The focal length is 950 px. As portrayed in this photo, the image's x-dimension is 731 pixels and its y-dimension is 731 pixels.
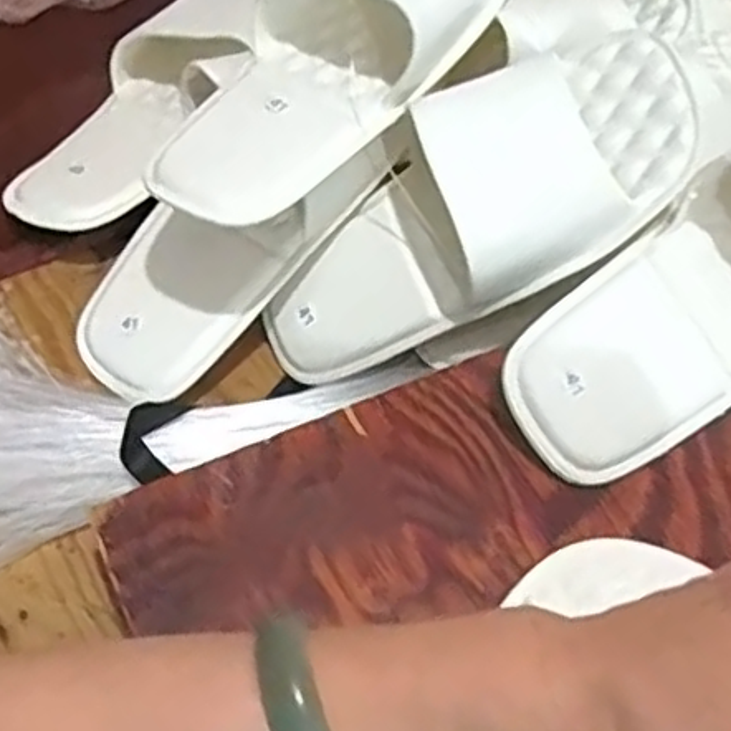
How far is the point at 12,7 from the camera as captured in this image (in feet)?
2.160

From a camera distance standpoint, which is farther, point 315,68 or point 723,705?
point 315,68

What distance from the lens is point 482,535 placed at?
418mm

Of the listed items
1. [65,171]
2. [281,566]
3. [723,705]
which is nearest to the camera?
[723,705]

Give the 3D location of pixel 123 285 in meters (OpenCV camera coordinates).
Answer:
(-0.132, -0.043, 0.512)

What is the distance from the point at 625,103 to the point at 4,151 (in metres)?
0.357

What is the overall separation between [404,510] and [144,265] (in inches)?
7.96

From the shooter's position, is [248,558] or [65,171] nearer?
[248,558]

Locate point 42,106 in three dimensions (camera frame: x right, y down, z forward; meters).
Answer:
(-0.206, -0.164, 0.601)

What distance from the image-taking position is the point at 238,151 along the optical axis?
45.0cm

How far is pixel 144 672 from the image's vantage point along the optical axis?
1.025ft

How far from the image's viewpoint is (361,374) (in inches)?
19.62

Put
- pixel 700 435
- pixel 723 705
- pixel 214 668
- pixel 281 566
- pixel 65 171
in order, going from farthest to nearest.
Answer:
pixel 65 171
pixel 700 435
pixel 281 566
pixel 214 668
pixel 723 705

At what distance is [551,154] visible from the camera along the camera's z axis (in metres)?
0.455

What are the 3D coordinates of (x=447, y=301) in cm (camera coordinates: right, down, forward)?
(4.0, -3.1, 48.0)

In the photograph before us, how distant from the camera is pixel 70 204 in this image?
1.745 feet

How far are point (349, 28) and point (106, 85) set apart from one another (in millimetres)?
199

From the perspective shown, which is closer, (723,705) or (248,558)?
(723,705)

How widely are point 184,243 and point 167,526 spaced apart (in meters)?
0.170

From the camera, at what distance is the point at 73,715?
302 mm

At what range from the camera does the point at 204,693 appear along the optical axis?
0.308 metres

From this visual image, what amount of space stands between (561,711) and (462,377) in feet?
0.640

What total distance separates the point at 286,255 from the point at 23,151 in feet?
0.663
